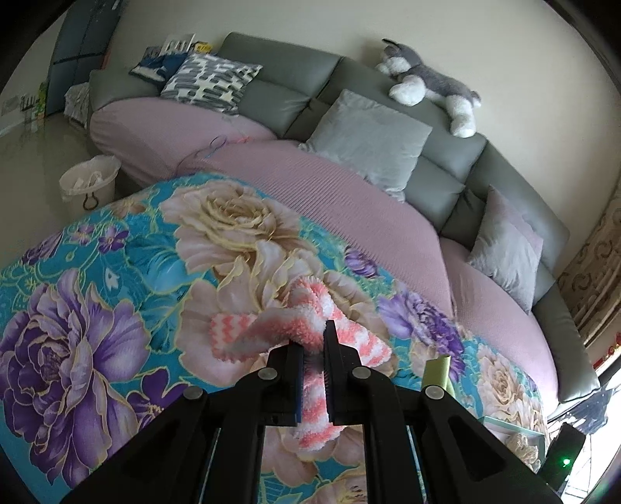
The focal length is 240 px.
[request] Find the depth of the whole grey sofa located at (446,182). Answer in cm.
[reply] approximately 84.1 cm
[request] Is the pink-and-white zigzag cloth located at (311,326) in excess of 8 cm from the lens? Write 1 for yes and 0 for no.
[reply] 1
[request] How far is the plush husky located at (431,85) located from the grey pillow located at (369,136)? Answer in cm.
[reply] approximately 50.3 cm
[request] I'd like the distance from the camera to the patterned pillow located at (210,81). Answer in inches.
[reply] approximately 28.8 in
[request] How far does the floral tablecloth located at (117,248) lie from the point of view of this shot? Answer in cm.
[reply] approximately 21.5 cm
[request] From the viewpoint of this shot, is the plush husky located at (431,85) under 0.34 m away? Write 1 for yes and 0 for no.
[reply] 0
